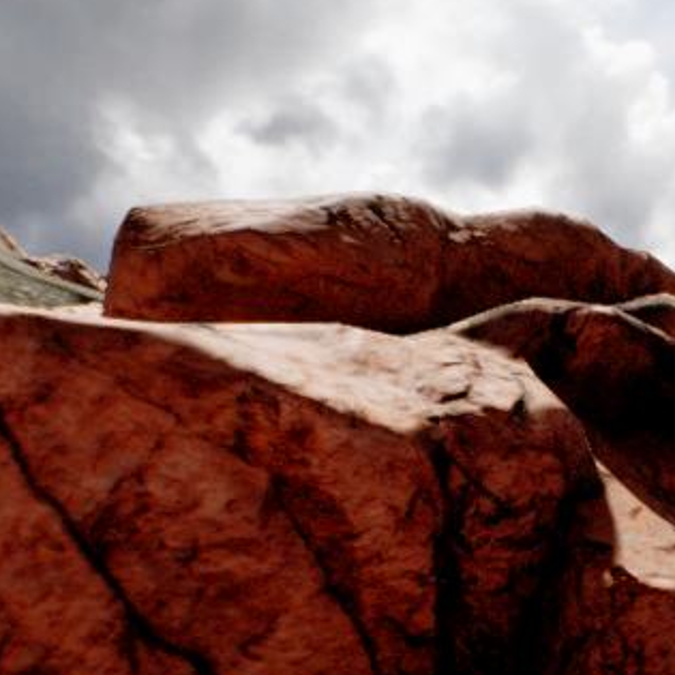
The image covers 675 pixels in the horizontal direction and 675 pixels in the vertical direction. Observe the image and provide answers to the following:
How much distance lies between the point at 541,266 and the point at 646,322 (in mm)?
4747

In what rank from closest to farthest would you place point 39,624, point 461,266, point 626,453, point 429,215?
point 39,624 < point 626,453 < point 461,266 < point 429,215

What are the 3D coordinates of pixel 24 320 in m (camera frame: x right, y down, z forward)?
(-5.26, -0.18, 13.42)

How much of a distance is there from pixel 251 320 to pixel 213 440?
1069cm

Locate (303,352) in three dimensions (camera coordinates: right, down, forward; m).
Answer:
(-0.72, 0.44, 17.55)

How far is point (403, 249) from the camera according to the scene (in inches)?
998

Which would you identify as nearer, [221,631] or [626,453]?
[221,631]

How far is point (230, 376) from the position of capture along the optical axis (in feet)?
46.9

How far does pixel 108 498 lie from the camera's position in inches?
511

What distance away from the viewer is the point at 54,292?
7543cm

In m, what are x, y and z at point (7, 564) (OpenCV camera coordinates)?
(-5.14, 3.70, 11.82)

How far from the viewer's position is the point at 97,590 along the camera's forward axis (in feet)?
40.9

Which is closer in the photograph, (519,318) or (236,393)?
(236,393)

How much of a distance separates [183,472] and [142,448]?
0.84 metres

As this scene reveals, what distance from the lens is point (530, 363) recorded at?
20.7 metres

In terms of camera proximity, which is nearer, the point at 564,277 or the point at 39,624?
the point at 39,624

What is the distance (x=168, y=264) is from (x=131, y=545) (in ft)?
44.8

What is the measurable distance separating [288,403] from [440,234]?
14.8m

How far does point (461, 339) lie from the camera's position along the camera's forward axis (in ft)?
71.5

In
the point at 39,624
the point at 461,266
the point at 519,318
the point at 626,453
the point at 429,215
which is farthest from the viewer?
the point at 429,215

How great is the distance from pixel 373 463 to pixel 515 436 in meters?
4.03

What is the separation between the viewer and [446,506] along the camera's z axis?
49.1 ft

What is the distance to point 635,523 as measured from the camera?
14538 mm
